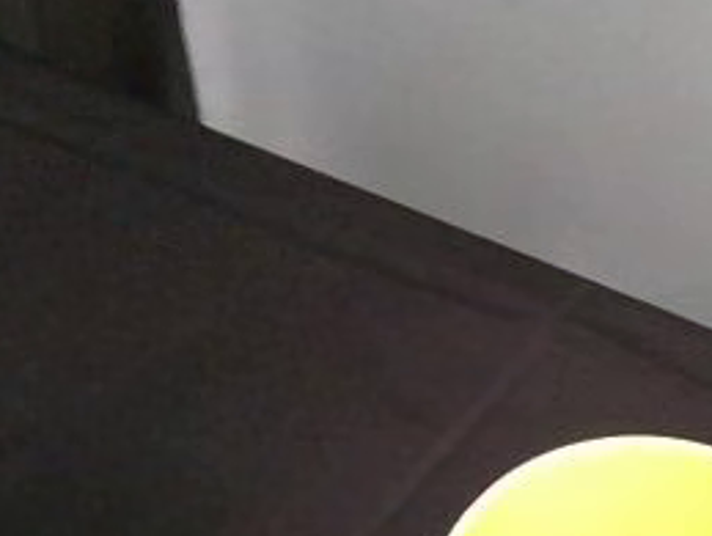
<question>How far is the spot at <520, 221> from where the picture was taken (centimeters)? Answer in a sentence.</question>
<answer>The depth is 90.6 cm.</answer>
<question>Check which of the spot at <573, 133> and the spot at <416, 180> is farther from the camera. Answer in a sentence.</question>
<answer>The spot at <416, 180> is the farther one.</answer>
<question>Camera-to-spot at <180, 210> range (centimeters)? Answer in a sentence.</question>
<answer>I'd estimate 59.3 cm.</answer>
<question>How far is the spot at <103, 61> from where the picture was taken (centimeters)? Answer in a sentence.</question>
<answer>It's roughly 87.9 cm from the lens.</answer>
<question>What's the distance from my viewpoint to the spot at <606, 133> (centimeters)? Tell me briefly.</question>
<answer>Depth: 80.2 cm.</answer>
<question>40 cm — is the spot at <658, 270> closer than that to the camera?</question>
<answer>No</answer>
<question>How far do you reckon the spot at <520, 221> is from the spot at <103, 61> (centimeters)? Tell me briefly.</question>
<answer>33.9 cm or so.</answer>
